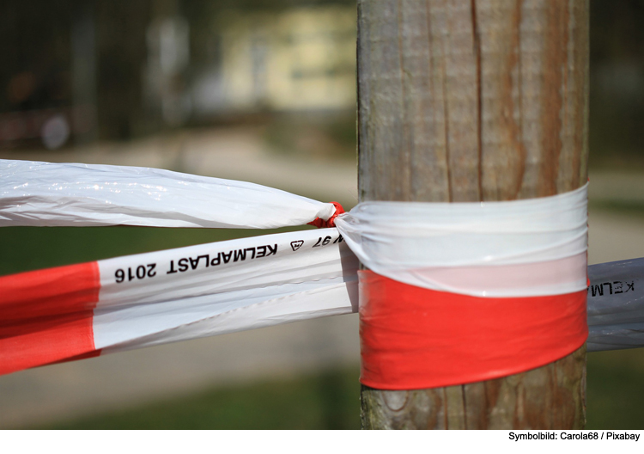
Let's figure out how wide the tape wrapped around post at (468, 288) is. [centimetres]
Answer: 14.5 centimetres
Tell me the distance from the viewpoint to the tape wrapped around post at (468, 288). [centimetres]
Answer: 50.0 centimetres
